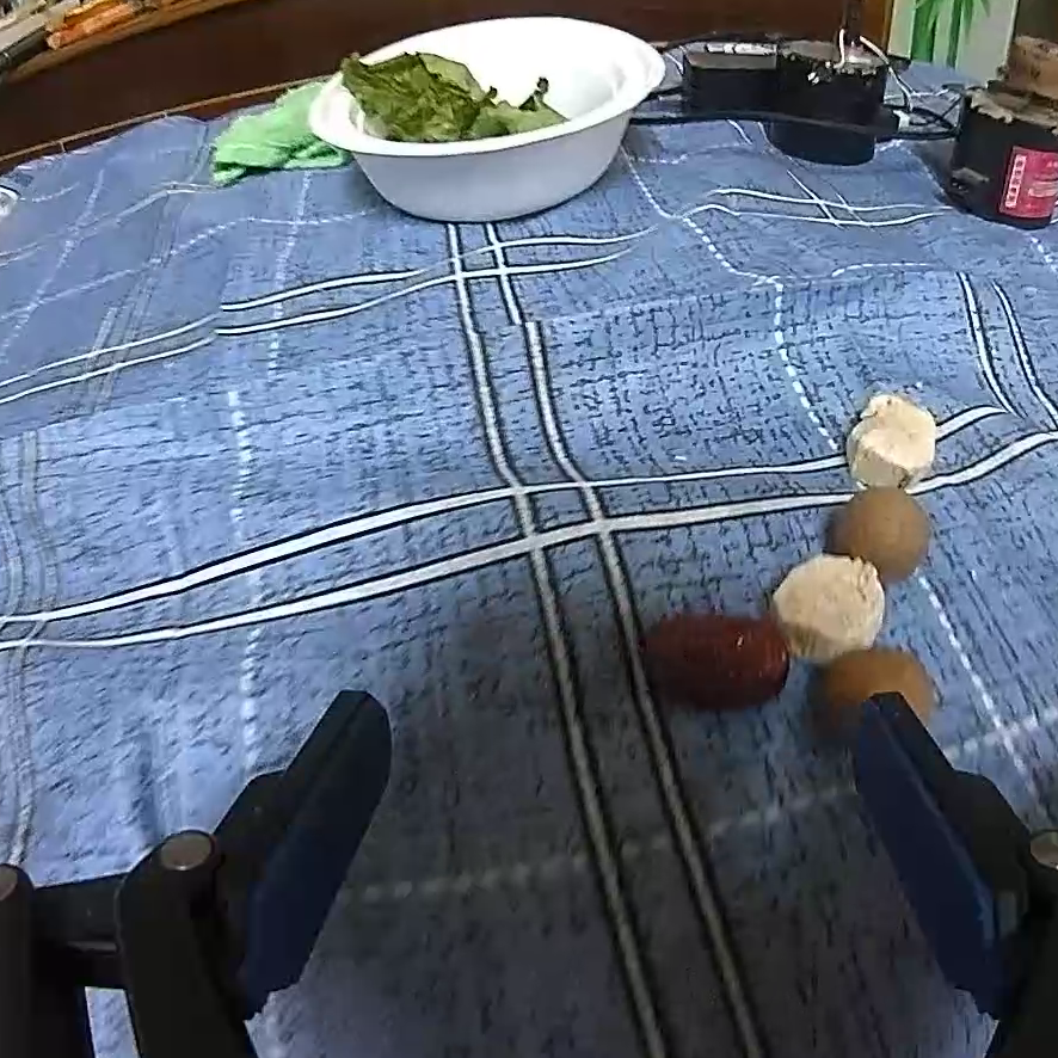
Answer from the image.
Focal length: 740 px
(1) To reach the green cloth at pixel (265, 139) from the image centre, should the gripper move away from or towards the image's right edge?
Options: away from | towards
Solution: away from
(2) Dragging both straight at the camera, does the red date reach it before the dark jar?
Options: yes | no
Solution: yes
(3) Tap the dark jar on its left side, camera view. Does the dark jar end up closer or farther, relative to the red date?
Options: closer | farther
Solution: farther
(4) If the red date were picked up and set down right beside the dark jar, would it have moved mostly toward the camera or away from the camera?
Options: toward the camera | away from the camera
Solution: away from the camera
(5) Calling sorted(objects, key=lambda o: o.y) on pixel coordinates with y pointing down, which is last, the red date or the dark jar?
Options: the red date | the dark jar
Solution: the red date
